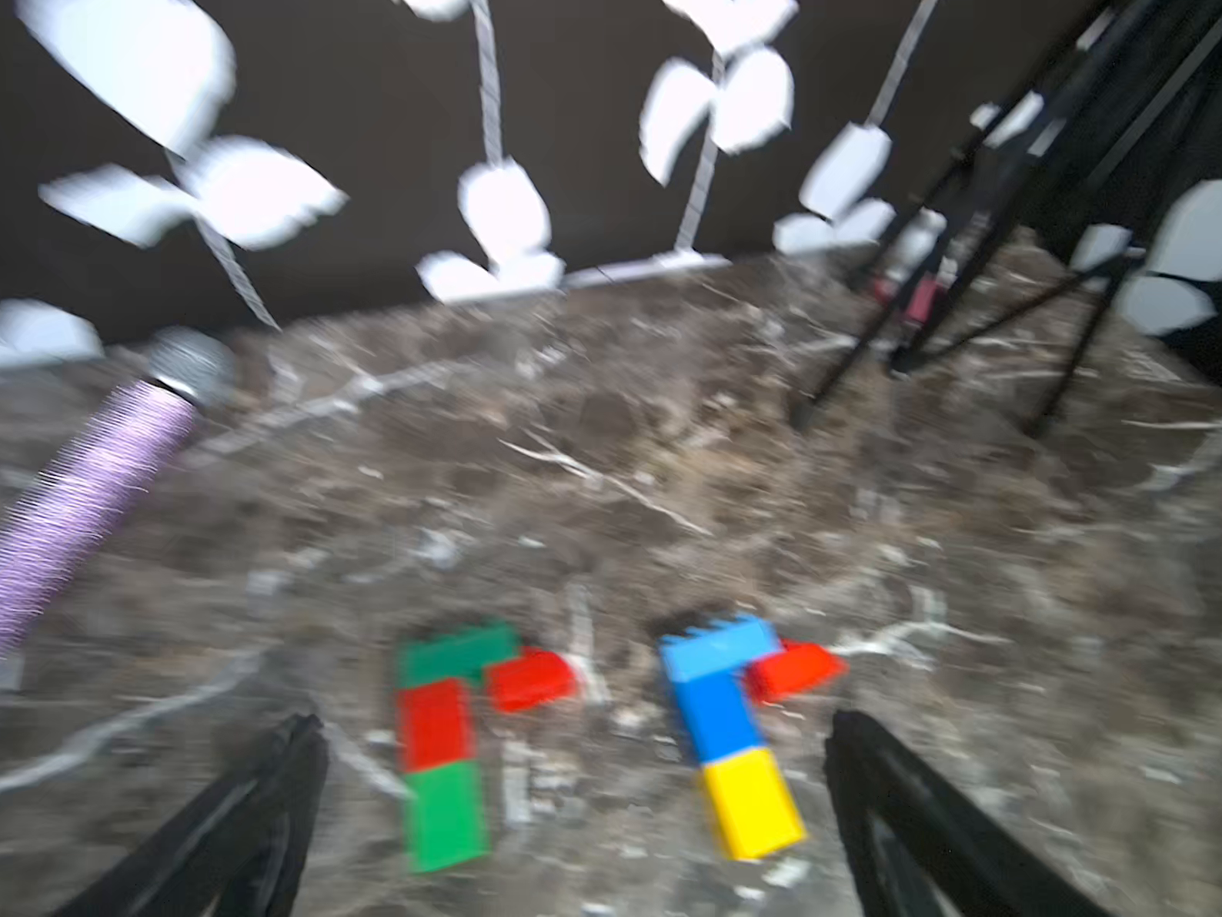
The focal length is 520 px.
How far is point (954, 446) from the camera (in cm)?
43.4
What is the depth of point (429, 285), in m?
0.527
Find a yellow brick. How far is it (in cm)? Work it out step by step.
Pixel: (761, 825)
Opposite edges: (717, 818), (788, 789)
Size in pixels = sqrt((788 - 717)**2 + (818 - 789)**2) = 77 px
True size ~ 3.9 cm
Depth = focal length * true size / size in pixels = 520 * 3.9 / 77 = 26.3 cm
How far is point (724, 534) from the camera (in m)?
0.379
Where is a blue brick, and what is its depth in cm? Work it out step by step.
Pixel: (710, 697)
Opposite edges: (687, 726), (746, 705)
Size in pixels = sqrt((746 - 687)**2 + (726 - 705)**2) = 63 px
True size ~ 3.5 cm
Depth = focal length * true size / size in pixels = 520 * 3.5 / 63 = 28.9 cm
